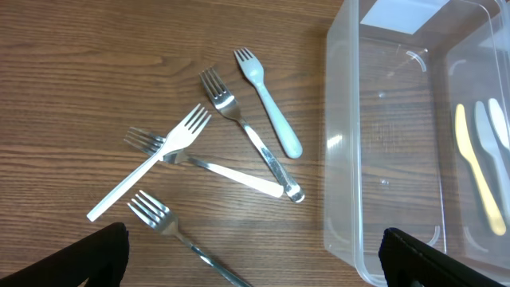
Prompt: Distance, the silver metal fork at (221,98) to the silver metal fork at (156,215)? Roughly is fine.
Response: 0.15 m

